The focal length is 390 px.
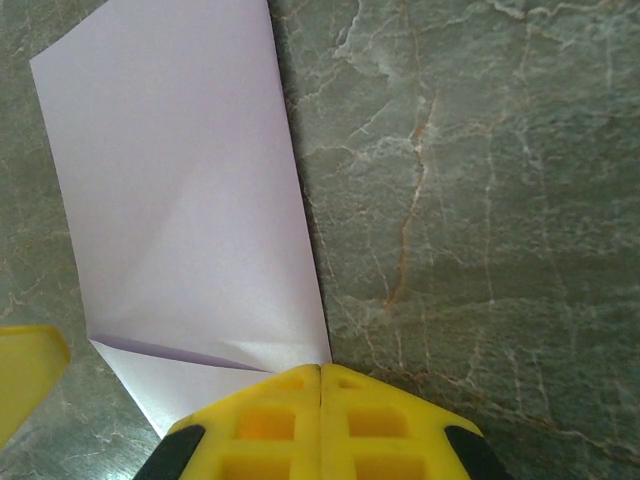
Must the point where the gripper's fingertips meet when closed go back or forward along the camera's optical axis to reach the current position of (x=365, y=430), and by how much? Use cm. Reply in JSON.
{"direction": "back", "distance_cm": 2.0}

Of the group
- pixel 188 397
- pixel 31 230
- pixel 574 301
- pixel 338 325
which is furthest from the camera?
pixel 31 230

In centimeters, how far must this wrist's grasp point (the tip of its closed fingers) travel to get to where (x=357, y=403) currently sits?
2.3

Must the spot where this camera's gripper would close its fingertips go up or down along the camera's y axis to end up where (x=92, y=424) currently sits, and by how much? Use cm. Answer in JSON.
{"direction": "down", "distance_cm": 4.0}

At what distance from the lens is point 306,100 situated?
8.4cm

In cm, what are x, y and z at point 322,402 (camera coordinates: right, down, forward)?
(0.0, 3.0, 7.2)

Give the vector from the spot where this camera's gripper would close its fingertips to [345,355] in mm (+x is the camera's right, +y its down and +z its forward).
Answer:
(5, -8, -4)

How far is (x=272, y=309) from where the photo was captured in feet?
0.318

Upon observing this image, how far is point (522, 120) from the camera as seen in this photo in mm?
65

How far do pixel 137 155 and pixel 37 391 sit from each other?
0.236 feet

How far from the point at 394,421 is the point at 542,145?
0.055 meters

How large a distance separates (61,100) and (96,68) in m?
0.023

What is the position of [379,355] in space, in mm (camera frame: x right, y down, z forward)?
(12, 26, 85)

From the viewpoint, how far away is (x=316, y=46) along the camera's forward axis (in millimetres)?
81

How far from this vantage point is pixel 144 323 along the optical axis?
0.409 feet

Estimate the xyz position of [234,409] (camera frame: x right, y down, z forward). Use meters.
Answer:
(-0.016, 0.031, 0.070)

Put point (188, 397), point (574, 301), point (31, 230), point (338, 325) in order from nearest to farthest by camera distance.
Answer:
point (574, 301) → point (338, 325) → point (188, 397) → point (31, 230)

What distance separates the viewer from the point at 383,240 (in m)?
0.080

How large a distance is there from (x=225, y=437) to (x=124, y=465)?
0.119 meters

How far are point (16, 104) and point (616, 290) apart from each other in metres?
0.191

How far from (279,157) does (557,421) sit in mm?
76

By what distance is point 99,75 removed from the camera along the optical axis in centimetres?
11.7

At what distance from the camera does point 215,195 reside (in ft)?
0.330

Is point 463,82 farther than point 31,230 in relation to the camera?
No

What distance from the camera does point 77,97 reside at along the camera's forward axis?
12.5 centimetres

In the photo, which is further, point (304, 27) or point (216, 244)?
point (216, 244)

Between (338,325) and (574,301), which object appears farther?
(338,325)
